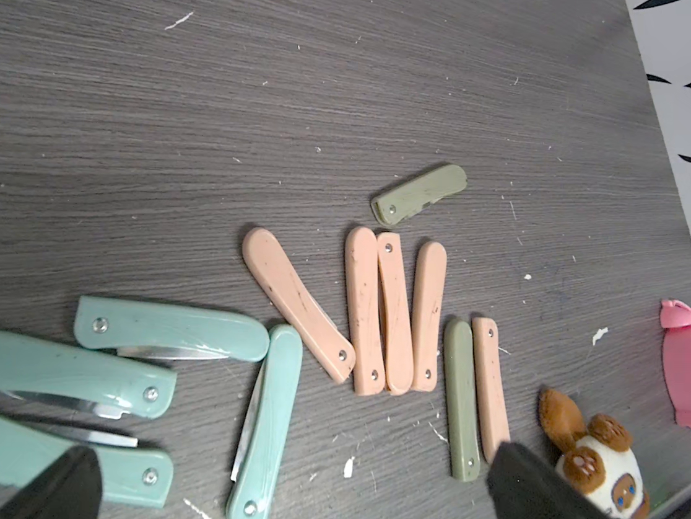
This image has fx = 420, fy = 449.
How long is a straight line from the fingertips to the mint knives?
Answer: about 13.3 centimetres
